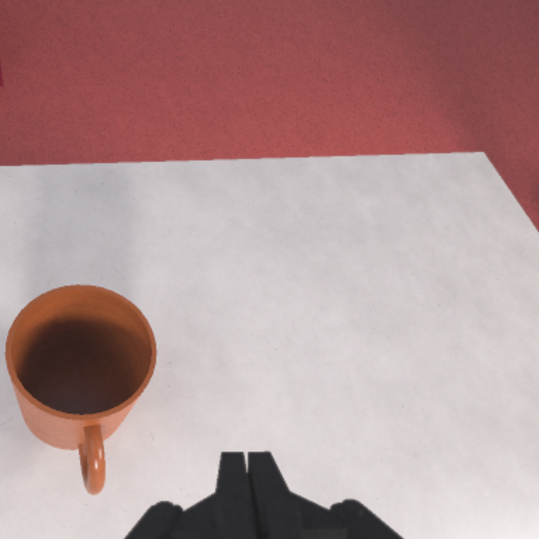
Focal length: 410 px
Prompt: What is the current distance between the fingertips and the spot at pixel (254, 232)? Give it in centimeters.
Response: 38.1

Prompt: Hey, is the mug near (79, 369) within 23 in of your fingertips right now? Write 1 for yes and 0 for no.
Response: 1

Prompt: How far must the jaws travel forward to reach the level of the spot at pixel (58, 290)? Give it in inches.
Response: 5.4

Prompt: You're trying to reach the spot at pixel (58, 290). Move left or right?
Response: left

